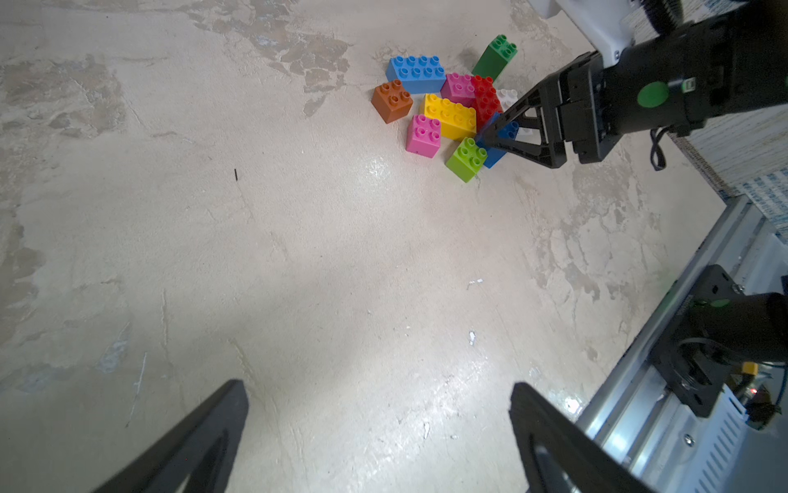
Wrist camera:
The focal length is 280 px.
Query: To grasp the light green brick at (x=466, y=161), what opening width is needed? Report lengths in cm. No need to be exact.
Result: My estimate is 3 cm.
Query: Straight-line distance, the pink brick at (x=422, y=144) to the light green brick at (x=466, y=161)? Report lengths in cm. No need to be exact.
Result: The distance is about 5 cm.
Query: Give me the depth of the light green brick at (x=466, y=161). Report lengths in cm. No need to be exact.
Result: The light green brick at (x=466, y=161) sits about 29 cm away.
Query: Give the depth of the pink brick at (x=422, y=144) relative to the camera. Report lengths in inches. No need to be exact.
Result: Close to 11 in.
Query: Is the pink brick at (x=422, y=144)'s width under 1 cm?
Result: No
